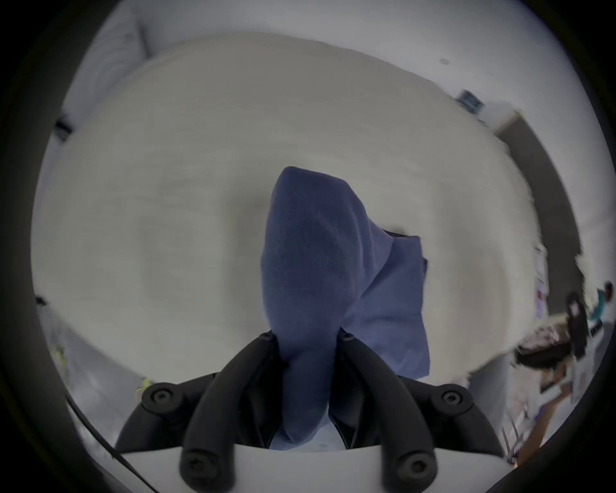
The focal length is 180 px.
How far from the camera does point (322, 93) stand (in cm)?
27.9

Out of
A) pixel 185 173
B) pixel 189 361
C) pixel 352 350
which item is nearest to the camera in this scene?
pixel 352 350

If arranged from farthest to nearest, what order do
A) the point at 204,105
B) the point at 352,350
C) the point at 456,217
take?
the point at 456,217 > the point at 204,105 > the point at 352,350

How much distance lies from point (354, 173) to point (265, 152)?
4.98 inches

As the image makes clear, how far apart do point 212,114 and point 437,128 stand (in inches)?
21.04

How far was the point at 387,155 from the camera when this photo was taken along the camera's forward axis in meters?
0.263

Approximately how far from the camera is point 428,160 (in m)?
0.288

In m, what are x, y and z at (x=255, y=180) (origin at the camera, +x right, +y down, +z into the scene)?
(-0.066, -0.083, 0.210)

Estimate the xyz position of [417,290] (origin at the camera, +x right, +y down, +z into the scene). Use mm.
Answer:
(145, 58, 209)

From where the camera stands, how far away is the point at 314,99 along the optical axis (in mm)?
269

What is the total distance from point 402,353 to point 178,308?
0.910 ft

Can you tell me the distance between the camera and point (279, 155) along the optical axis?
0.734ft

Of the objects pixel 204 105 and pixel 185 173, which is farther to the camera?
pixel 204 105

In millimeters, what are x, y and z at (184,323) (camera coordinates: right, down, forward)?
(-136, 84, 159)

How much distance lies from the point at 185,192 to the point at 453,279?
416mm

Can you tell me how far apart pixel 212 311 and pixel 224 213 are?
0.363 feet

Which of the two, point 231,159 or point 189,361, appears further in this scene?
point 231,159

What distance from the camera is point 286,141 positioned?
0.232 meters

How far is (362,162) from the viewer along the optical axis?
24.7 centimetres

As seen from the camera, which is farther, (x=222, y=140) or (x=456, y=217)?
(x=456, y=217)

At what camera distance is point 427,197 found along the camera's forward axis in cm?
26.0

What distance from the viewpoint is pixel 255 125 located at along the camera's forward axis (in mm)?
230

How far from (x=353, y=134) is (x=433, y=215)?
0.190 meters
